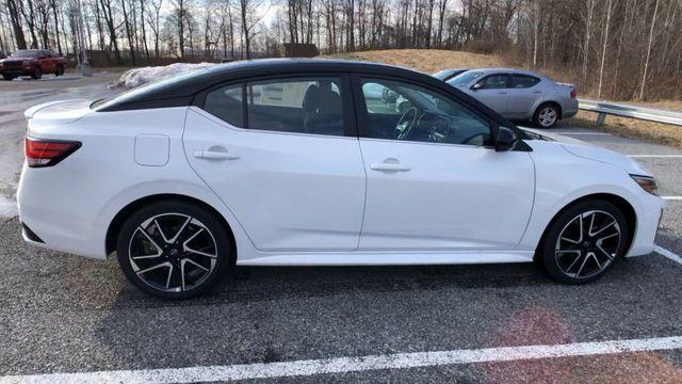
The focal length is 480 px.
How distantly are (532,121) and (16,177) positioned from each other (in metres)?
11.5

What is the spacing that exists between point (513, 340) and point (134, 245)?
2.48 meters

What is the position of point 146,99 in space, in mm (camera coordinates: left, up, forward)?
(1251, 593, 3082)

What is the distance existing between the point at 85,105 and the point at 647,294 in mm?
4391

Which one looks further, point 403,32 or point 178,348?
point 403,32

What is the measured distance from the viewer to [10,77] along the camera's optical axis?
1077 inches

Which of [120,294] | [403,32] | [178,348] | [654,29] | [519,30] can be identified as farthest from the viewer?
[403,32]

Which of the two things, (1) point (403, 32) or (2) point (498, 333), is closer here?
(2) point (498, 333)

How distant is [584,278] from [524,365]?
50.7 inches

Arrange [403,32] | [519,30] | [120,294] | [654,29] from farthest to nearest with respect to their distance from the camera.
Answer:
[403,32] > [519,30] > [654,29] > [120,294]

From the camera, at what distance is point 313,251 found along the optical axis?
3271 mm

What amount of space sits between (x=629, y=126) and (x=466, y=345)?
43.0ft

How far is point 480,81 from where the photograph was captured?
40.0 ft

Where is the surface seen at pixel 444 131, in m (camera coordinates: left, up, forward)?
(-0.73, 0.42, 3.36)

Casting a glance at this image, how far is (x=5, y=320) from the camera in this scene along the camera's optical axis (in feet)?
9.84

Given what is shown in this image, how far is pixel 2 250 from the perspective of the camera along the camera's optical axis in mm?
4043

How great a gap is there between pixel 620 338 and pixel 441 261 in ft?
3.91

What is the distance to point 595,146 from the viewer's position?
3830 millimetres

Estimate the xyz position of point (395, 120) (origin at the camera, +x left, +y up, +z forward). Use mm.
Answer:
(-383, 502, 3344)

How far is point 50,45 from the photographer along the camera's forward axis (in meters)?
57.9

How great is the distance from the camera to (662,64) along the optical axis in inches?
817

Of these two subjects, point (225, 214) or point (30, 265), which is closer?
point (225, 214)

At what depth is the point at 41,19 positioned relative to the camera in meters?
55.8
